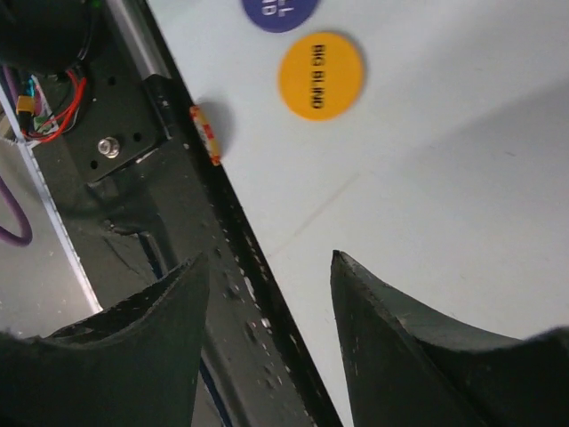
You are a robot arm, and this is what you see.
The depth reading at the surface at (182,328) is 9.9 cm.
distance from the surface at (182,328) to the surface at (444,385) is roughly 6.7 cm
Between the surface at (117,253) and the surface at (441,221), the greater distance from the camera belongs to the surface at (117,253).
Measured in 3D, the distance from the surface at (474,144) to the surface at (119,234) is 22.8 cm.
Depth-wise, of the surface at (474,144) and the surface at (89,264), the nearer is the surface at (474,144).
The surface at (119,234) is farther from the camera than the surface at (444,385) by 20.8 cm.
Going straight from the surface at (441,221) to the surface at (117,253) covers 21.1 cm.
